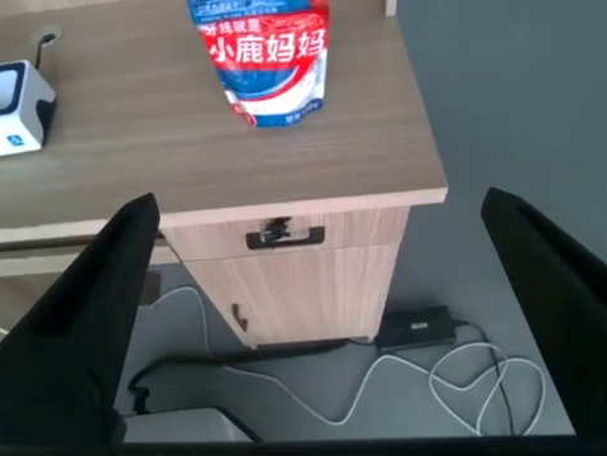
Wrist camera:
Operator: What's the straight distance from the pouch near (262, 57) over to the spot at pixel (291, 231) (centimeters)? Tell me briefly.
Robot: The distance of the pouch near (262, 57) from the spot at pixel (291, 231) is about 20.9 centimeters.
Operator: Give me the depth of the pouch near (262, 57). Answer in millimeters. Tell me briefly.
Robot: The pouch near (262, 57) is at a depth of 466 millimeters.
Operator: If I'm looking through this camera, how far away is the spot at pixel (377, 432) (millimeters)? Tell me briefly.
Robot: From the viewpoint of this photo, the spot at pixel (377, 432) is 1010 millimeters away.
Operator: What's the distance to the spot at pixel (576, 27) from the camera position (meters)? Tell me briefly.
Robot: From where the picture was taken, the spot at pixel (576, 27) is about 1.754 meters away.
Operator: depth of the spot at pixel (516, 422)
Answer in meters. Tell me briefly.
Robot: The depth of the spot at pixel (516, 422) is 0.981 meters.
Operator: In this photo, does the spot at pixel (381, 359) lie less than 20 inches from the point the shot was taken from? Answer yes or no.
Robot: no
